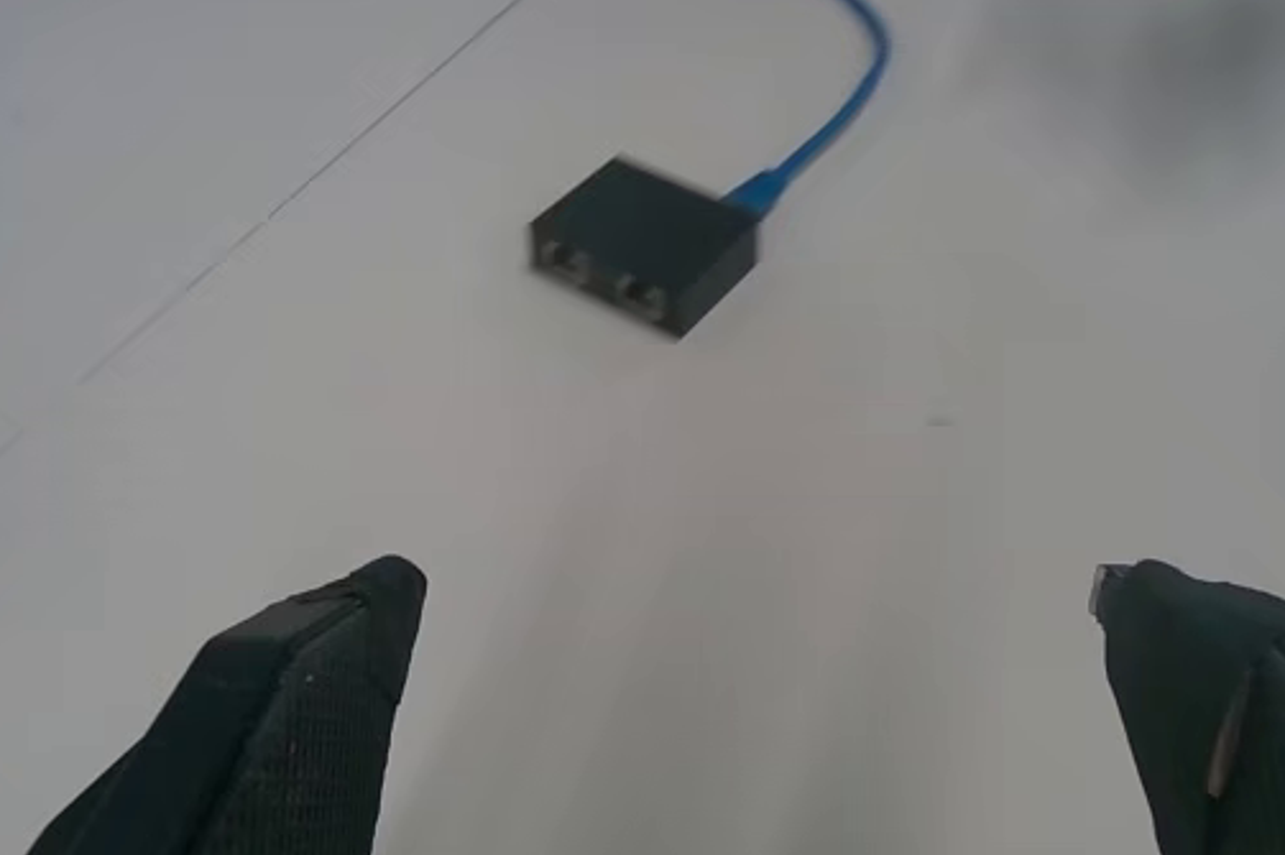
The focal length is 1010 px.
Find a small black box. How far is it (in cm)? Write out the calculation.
Position in the image: (639, 241)
Edges: (558, 203), (735, 283)
Span in the image = √((735 − 558)² + (283 − 203)²) = 194 px
Physical span ≈ 5.8 cm
Distance = focal length × physical span / span in the image = 1010 × 5.8 / 194 = 30.2 cm
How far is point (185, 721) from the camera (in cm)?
6.8
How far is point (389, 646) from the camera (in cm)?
9.4
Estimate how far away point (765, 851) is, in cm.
19.1
